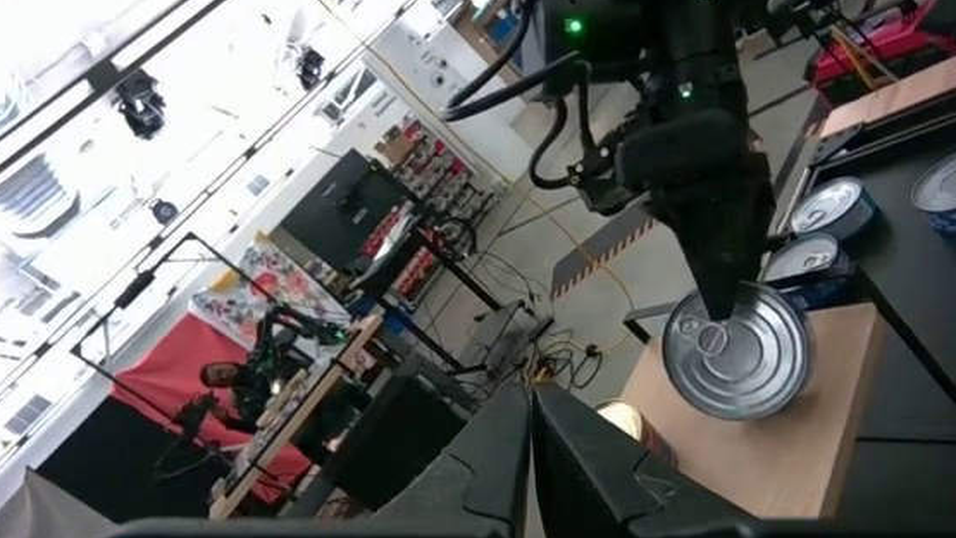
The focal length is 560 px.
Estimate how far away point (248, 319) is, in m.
3.91
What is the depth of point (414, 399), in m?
2.64
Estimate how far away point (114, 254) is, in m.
3.77
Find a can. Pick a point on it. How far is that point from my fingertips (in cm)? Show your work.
Where the fingertips would meet: at (530, 404), depth ≈ 11.0 cm
Can: at (736, 359), depth ≈ 34.1 cm
Ahead = object depth - fingertip depth = 34.1 - 11.0 = 23.1 cm
Right of the fingertips ≈ 14.8 cm
Down from the fingertips ≈ 1.3 cm
Total distance = sqrt(ahead^2 + right^2 + down^2) = sqrt(23.1^2 + 14.8^2 + 1.3^2) = 27.5 cm
